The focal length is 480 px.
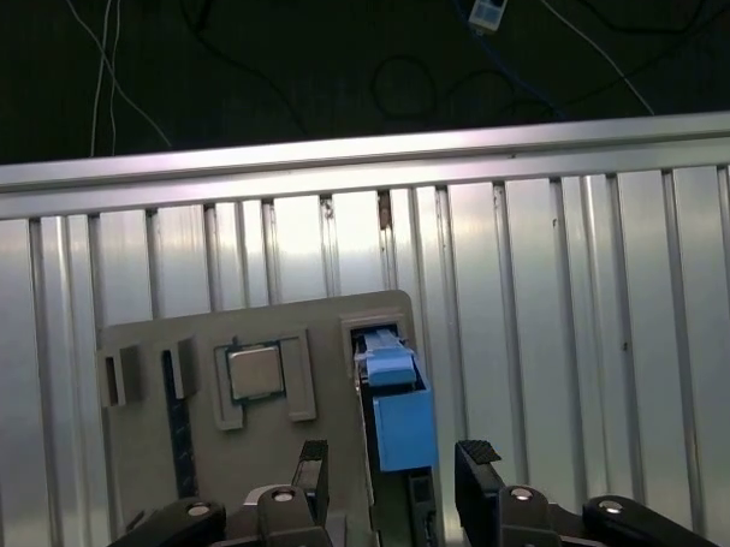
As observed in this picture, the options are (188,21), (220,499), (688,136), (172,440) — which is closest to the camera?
(172,440)

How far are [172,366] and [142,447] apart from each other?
0.216ft

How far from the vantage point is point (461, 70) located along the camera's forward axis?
1.18m

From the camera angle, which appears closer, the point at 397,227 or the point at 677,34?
the point at 397,227

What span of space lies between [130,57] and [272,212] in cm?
109.4

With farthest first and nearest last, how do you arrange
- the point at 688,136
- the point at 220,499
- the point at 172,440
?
the point at 688,136 → the point at 220,499 → the point at 172,440

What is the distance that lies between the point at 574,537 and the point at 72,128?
1.37m

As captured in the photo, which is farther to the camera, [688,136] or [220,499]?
[688,136]

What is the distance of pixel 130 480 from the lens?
312 millimetres

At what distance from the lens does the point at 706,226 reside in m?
0.33

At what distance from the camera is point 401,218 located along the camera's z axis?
0.33 m

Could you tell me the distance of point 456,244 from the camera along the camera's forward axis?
330 mm

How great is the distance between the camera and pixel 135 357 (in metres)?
0.31

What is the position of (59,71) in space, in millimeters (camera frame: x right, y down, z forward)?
(-754, -499, 1165)

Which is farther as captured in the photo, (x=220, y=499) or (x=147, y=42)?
(x=147, y=42)

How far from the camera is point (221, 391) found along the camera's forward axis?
30.7 cm

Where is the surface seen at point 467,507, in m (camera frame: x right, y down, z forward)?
(0.029, 0.067, 0.134)

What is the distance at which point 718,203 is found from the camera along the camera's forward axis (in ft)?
1.10

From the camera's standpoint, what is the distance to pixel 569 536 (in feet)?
0.35

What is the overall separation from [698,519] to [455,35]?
1.14 metres

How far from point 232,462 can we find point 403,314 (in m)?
0.15

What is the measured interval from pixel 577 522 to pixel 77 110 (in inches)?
54.20

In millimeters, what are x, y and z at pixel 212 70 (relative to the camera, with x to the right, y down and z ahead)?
(-374, -498, 1165)
